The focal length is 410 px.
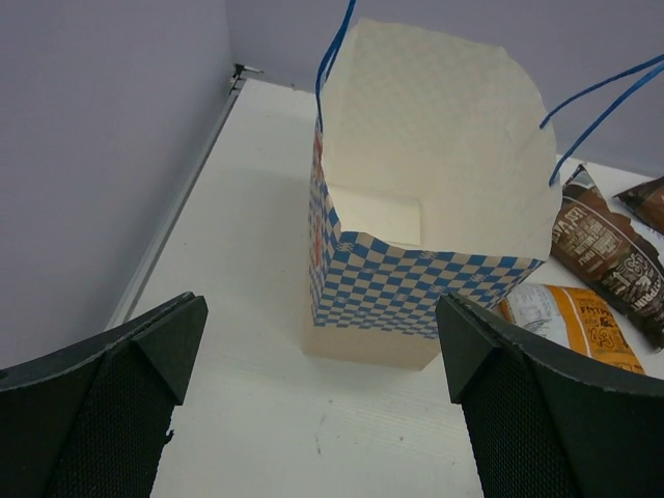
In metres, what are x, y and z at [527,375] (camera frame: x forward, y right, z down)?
(0.083, 0.039, 0.025)

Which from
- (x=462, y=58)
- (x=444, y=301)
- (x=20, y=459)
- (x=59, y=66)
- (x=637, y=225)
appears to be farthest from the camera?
(x=637, y=225)

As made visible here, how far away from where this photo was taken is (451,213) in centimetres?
55.1

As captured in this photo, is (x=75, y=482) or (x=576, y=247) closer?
(x=75, y=482)

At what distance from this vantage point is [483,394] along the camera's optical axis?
0.346 ft

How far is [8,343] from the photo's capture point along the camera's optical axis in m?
0.367

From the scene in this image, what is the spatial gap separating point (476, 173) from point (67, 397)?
47.7 centimetres

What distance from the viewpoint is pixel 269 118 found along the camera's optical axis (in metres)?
0.702

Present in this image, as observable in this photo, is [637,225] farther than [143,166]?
Yes

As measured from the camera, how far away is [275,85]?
74.7 cm

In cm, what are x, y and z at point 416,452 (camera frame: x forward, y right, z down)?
(46.6, 9.0, 23.3)

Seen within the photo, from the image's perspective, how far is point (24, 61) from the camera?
1.014 ft

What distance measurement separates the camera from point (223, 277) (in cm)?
54.3

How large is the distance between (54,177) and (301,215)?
1.039 feet

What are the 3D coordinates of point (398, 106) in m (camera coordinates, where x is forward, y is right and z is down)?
(0.502, 0.075, -0.182)

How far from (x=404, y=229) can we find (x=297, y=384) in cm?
28.0

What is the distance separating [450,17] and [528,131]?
1.112ft

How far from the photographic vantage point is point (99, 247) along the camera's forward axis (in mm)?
474

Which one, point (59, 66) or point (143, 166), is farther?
point (143, 166)

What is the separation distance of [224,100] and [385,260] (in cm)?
60.7

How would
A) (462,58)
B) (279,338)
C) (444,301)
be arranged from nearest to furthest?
(444,301)
(462,58)
(279,338)

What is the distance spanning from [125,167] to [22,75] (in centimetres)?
18.0

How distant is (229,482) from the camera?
0.428m
